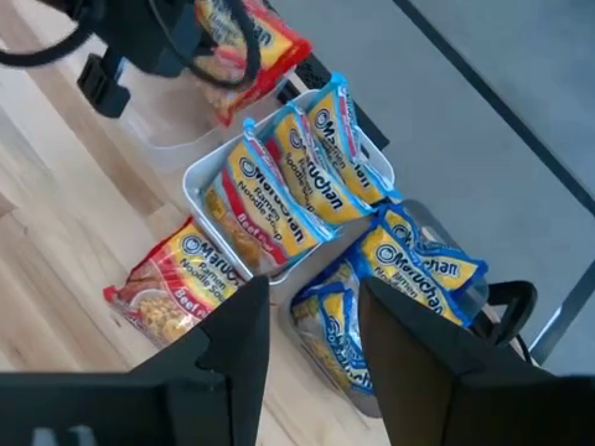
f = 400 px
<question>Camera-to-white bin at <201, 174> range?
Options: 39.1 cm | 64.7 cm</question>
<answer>39.1 cm</answer>
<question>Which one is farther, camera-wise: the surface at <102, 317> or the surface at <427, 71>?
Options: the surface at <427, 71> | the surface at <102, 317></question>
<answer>the surface at <427, 71></answer>
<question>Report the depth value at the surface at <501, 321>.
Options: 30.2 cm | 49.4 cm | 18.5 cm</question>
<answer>49.4 cm</answer>
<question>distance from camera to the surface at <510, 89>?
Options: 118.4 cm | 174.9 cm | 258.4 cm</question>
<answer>174.9 cm</answer>
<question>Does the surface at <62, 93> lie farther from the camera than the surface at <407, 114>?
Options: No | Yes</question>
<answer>No</answer>
